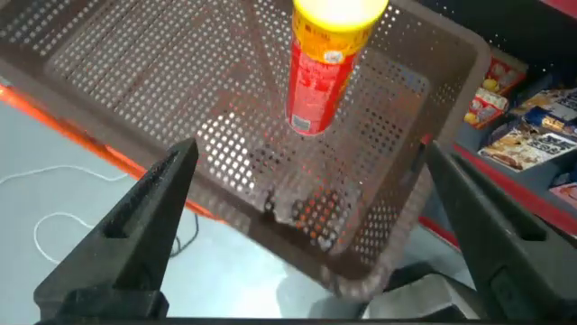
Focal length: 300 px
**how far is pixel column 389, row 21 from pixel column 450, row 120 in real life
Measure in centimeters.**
16.9

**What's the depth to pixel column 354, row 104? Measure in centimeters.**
42.7

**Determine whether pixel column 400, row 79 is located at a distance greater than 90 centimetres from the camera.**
No

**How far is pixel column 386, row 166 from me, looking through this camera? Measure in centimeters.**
40.5

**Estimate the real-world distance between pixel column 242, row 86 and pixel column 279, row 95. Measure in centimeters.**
5.6

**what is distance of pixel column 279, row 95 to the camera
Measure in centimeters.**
42.9

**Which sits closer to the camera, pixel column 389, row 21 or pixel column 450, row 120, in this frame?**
pixel column 450, row 120

